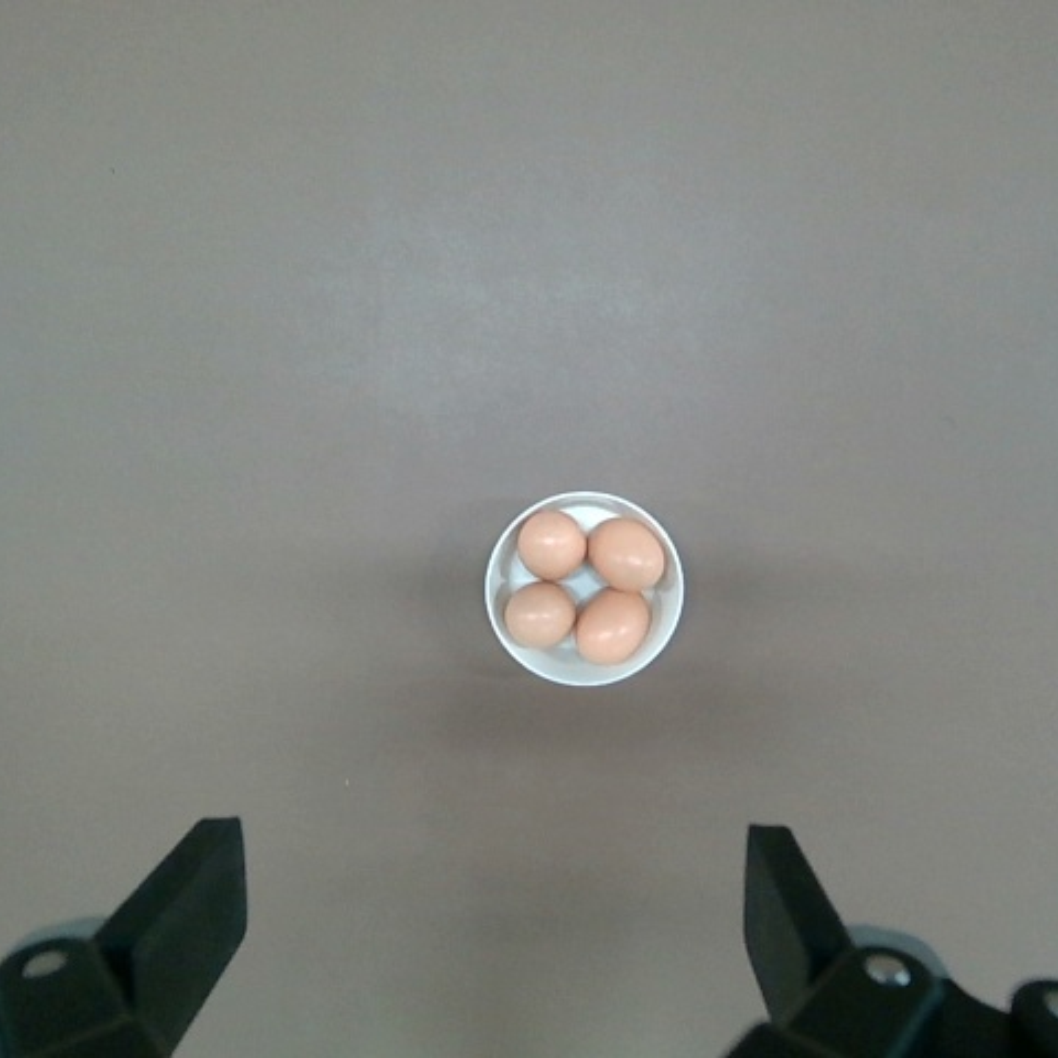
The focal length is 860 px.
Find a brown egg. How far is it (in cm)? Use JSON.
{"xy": [613, 622], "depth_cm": 51.6}
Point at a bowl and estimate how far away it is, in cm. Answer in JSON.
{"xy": [560, 662], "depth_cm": 52.9}
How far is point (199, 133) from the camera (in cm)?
52.4
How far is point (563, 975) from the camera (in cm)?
60.1
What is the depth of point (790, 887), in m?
0.124
